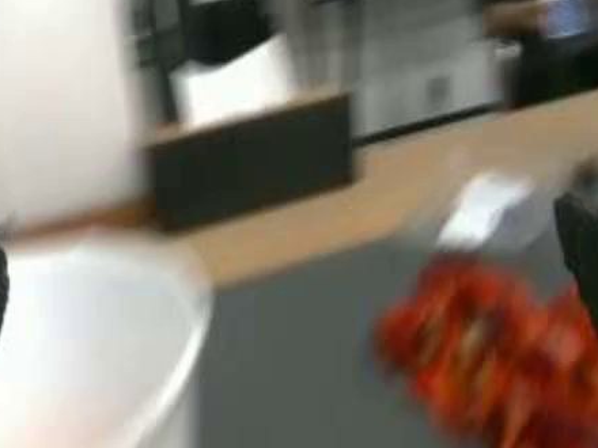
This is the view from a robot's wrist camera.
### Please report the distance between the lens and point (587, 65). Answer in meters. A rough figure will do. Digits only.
2.03

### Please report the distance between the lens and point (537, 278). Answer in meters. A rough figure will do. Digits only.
0.49

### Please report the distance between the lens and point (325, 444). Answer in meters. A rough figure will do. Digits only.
0.37

